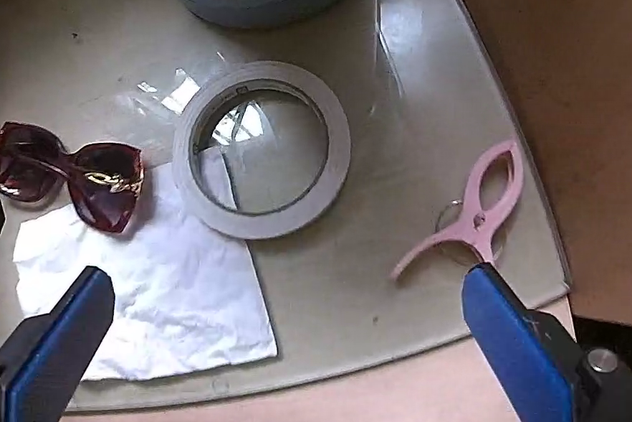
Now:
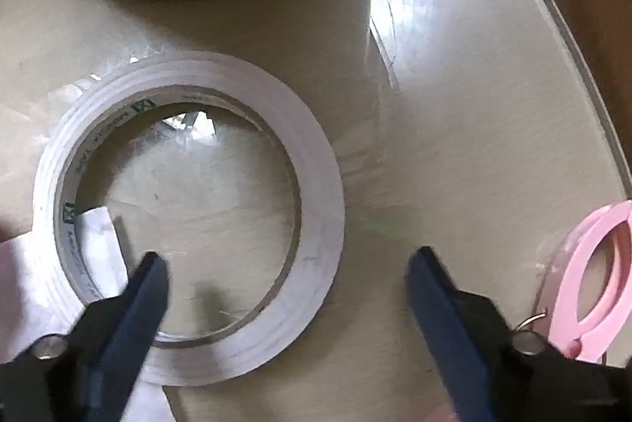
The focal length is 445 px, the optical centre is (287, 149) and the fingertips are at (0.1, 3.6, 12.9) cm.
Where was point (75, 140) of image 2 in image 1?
[200, 110]
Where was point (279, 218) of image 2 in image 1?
[316, 150]
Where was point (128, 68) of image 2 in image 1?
[232, 69]
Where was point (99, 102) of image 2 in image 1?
[215, 88]
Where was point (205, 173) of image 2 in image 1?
[274, 126]
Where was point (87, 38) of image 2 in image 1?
[201, 51]
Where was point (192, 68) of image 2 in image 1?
[270, 70]
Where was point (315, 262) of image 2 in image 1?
[334, 173]
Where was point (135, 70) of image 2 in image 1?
[236, 70]
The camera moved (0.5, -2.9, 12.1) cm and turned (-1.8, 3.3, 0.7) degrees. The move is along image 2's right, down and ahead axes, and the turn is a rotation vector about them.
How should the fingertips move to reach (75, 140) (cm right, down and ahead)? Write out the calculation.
Match in image 1: (200, 110)
Lens distortion: too large to triangulate
Estimated depth ≈ 13.6 cm
Right of the camera ≈ -7.1 cm
Down from the camera ≈ -0.3 cm
Offset = (right, down, depth) − fingertips = (-7.1, -0.3, 13.6) − (0.1, 3.6, 12.9) = (-7.2, -3.9, 0.7) cm
Between the fingers? no
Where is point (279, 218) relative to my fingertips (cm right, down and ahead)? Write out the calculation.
Match in image 1: (316, 150)
Lens distortion: small
With the camera's turn undone = (316, 150) rotated by (1.8, -3.3, -0.7) degrees = (290, 136)
Disparity in y = 136 − 218 = -82 px
Pixels from centre = 136 − 149 = -13 px
Depth = (focal length × move down − pixels from centre × move ahead) / disparity = (445 × (-2.9) − (-13) × 12.1) / (-82) = (-1290.5 − (-157.3)) / (-82) = -1133.2 / (-82) = 13.8 cm
Right of the camera = (x − centre x) × depth / focal length = (279 − 287) × 13.8 / 445 = -0.2 cm
Down from the camera = (y − centre y) × depth / focal length = (218 − 149) × 13.8 / 445 = 2.1 cm
Offset = (right, down, depth) − fingertips = (-0.2, 2.1, 13.8) − (0.1, 3.6, 12.9) = (-0.3, -1.5, 0.9) cm
Between the fingers? maybe
